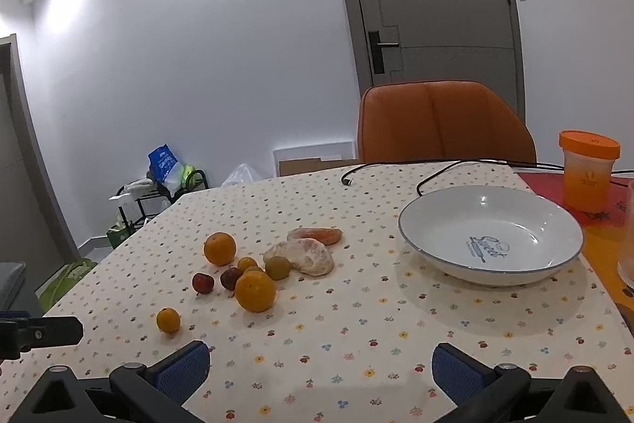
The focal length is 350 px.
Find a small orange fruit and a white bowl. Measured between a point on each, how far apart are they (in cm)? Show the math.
Small orange fruit: at (219, 249), depth ≈ 41.3 cm
White bowl: at (489, 236), depth ≈ 37.4 cm
Difference in the image plane ≈ 32.0 cm
Depth difference = 41.3 − 37.4 = 3.9 cm
Total distance = √(difference in the image plane² + depth difference²) = √(32.0² + 3.9²) = 32.2 cm
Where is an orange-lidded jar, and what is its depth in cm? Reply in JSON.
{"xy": [590, 154], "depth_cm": 35.4}
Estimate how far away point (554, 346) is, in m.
0.227
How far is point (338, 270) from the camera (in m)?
0.375
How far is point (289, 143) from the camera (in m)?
1.877
